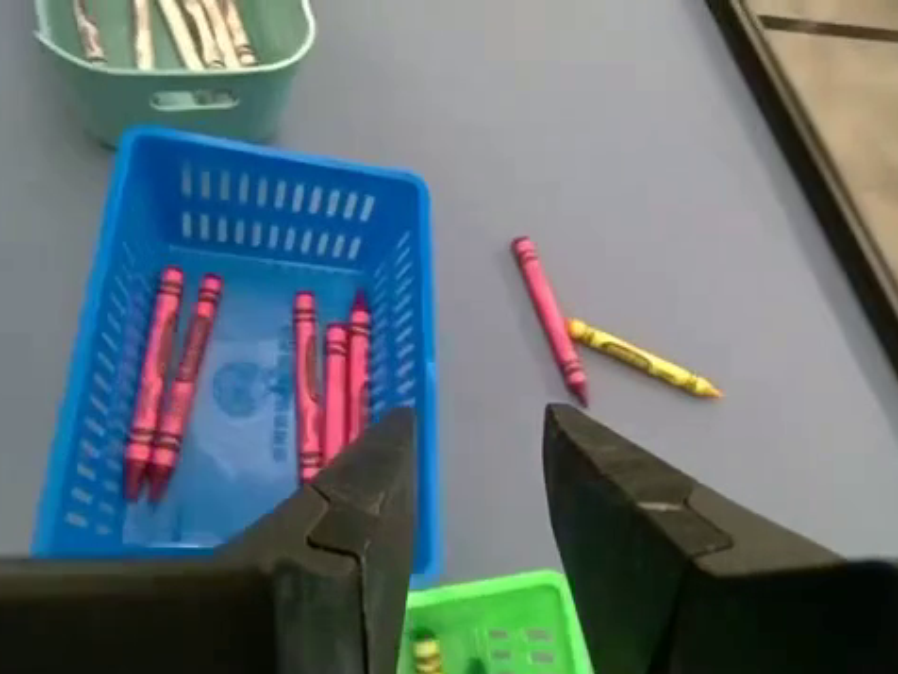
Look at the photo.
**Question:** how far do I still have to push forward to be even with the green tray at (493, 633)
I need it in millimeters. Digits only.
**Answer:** 73

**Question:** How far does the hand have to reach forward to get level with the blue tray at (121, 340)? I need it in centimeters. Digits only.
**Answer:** 10.0

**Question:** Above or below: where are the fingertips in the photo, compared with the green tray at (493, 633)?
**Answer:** above

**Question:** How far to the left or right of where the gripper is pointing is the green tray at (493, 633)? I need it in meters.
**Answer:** 0.016 to the right

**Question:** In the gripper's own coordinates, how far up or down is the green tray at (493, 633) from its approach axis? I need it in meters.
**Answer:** 0.121 down

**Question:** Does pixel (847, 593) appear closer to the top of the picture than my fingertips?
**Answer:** no

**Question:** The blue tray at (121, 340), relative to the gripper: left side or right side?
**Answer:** left

